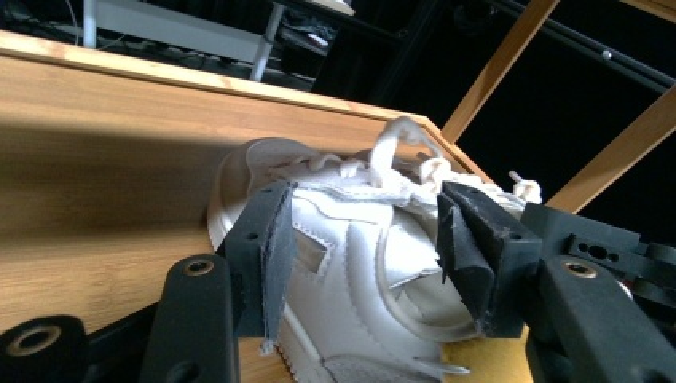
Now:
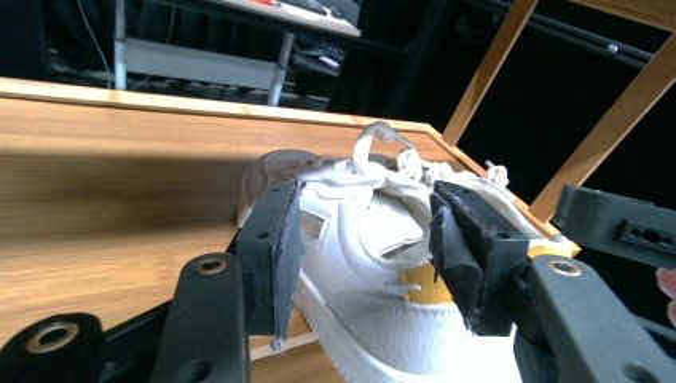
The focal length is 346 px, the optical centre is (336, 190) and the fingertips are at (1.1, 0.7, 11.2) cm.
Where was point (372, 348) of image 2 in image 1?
out of view
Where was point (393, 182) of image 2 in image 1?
[417, 200]
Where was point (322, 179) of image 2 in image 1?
[324, 188]
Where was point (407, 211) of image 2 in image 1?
[424, 233]
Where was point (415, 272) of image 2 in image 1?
[461, 346]
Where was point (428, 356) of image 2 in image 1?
out of view
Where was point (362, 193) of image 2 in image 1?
[380, 216]
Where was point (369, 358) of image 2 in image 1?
out of view
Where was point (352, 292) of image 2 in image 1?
[362, 358]
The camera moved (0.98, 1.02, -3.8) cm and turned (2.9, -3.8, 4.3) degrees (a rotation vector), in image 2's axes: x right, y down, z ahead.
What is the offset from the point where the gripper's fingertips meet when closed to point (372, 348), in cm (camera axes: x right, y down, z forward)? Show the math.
Same point in image 1: out of view, so can't triangulate
Depth by eye ~ 9.5 cm
Right of the camera = (x - centre x) * depth / focal length = (372 - 336) * 9.5 / 346 = 1.0 cm
Down from the camera = (y - centre y) * depth / focal length = (348 - 190) * 9.5 / 346 = 4.3 cm
Offset = (right, down, depth) - fingertips = (1.0, 4.3, 9.5) - (1.1, 0.7, 11.2) = (-0.1, 3.6, -1.7) cm
If I closed now, would that point be between the fingertips? no
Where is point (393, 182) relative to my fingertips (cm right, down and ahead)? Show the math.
Same point in image 1: (417, 200)
Lens distortion: small
With the camera's turn undone = (417, 200) rotated by (-2.9, 3.8, -4.3) degrees = (443, 211)
Shift in x = 443 - 393 = 50 px
Pixels from centre = 443 - 336 = 107 px
Depth = (focal length * move right - pixels from centre * move ahead) / shift = (346 * 0.98 - 107 * (-3.8)) / 50 = (339.08 - (-406.6)) / 50 = 745.68 / 50 = 14.9 cm
Right of the camera = (x - centre x) * depth / focal length = (393 - 336) * 14.9 / 346 = 2.5 cm
Down from the camera = (y - centre y) * depth / focal length = (182 - 190) * 14.9 / 346 = -0.3 cm
Offset = (right, down, depth) - fingertips = (2.5, -0.3, 14.9) - (1.1, 0.7, 11.2) = (1.4, -1.0, 3.7) cm
If I closed now, would that point be between the fingertips? no
